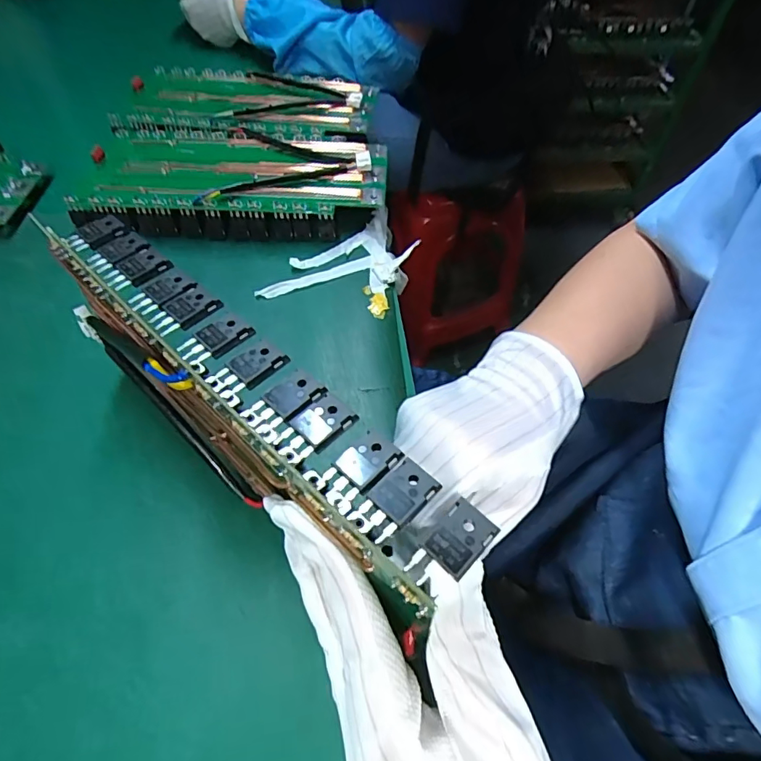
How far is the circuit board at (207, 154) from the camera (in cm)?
52.1
